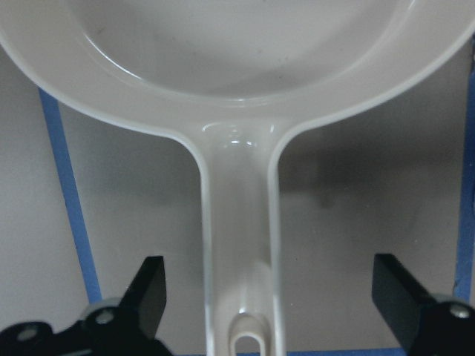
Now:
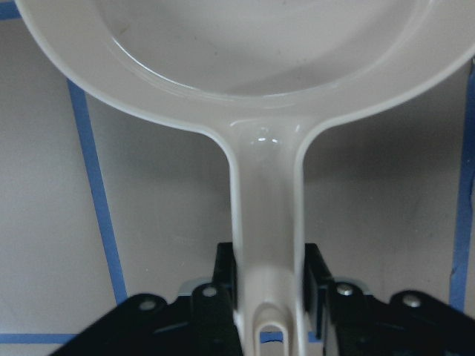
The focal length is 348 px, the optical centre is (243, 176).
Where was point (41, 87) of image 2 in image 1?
[9, 91]
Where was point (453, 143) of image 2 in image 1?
[453, 146]
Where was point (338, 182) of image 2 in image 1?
[331, 190]
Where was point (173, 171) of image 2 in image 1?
[153, 180]
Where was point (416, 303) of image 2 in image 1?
on the gripper
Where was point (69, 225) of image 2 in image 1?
[42, 240]
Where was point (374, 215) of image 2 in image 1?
[371, 225]
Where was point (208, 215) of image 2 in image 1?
[192, 227]
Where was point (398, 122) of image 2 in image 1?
[394, 124]
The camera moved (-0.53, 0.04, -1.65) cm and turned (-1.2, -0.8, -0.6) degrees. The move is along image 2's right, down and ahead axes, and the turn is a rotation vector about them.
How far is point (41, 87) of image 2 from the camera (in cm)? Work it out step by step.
Same point in image 1: (9, 91)
Lens distortion: small
Corrected for the turn = (9, 91) rotated by (1.2, 0.8, 0.6) degrees = (16, 82)
Parallax in x = 16 - 41 = -25 px
Pixels from centre = 16 - 243 = -227 px
Depth = (focal length * move right - pixels from centre * move ahead) / parallax = (348 * (-0.53) - (-227) * (-1.65)) / (-25) = (-184.44 - 374.55) / (-25) = -558.99 / (-25) = 22.4 cm
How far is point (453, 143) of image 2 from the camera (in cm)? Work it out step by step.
Same point in image 1: (453, 146)
Lens distortion: small
Corrected for the turn = (453, 146) rotated by (1.2, 0.8, 0.6) degrees = (460, 141)
Parallax in x = 460 - 453 = 7 px, too small to triangulate
Depth by eye: about 20.8 cm
